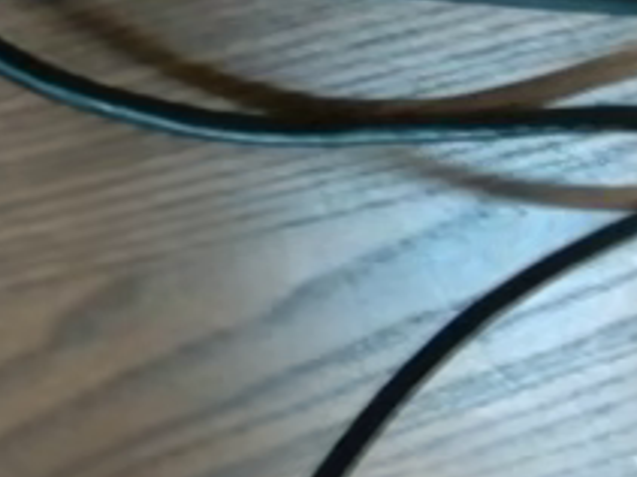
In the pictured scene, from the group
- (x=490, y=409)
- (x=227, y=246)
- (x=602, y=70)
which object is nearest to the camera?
(x=602, y=70)

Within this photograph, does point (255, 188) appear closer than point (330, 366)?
Yes

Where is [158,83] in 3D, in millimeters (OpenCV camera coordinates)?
(-26, -26, 167)

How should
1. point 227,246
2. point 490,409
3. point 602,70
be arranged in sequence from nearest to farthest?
point 602,70
point 227,246
point 490,409

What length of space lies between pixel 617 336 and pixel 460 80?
0.067 m

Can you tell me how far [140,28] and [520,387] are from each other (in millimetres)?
106

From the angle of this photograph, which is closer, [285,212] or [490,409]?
[285,212]

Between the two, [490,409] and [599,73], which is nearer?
[599,73]

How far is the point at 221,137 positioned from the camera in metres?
0.163

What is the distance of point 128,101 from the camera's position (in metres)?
0.159

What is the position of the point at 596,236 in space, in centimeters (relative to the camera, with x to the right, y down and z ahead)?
(5.3, 0.0, 18.1)

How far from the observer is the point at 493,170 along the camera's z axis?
0.174 meters

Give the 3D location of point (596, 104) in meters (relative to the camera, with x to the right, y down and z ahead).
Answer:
(0.048, -0.023, 0.165)

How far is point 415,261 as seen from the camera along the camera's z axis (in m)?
0.186

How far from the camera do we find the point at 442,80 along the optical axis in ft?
0.539

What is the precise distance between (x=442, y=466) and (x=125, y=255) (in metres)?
0.085

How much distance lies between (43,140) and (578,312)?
0.105m

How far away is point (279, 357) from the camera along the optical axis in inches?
7.93

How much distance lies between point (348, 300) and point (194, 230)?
0.107 feet

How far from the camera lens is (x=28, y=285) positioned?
0.193m

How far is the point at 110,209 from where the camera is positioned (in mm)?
182

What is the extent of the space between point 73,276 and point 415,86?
0.075 meters

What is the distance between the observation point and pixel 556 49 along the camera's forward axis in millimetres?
160
